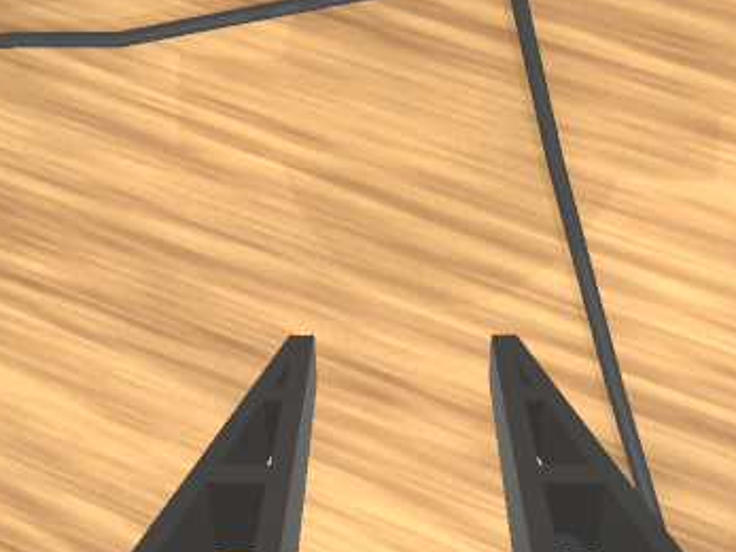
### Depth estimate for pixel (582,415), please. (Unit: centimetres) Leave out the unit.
17.1

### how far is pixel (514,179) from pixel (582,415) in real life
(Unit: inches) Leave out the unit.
1.9

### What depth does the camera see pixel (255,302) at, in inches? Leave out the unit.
7.1

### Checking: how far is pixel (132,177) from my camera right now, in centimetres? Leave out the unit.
18.2

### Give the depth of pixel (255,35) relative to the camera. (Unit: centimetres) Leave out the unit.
17.5

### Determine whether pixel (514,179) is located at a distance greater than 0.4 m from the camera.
No.

